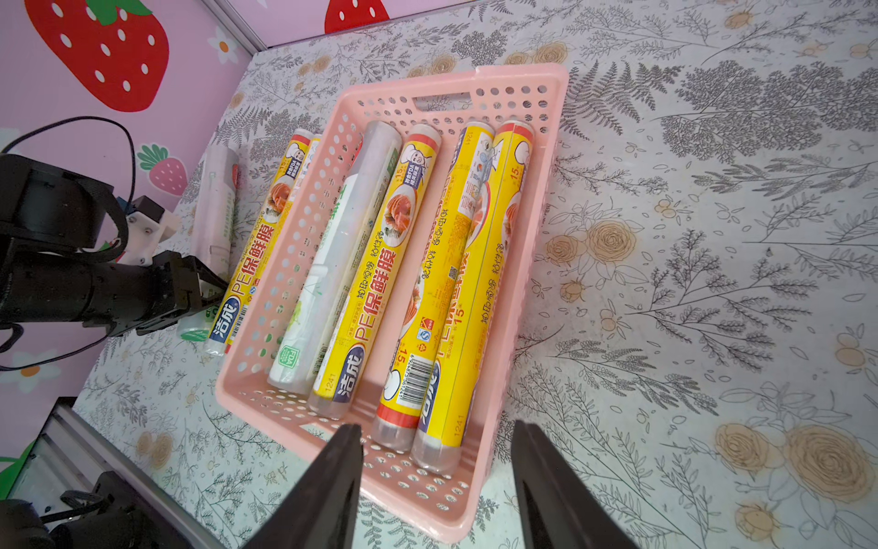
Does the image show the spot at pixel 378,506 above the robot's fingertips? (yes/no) No.
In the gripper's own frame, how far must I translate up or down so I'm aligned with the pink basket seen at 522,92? You'd move 3.8 inches up.
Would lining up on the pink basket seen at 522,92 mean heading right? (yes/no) Yes.
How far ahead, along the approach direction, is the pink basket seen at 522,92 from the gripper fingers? It's 10.1 inches.
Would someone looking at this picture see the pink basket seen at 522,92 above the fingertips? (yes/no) Yes.
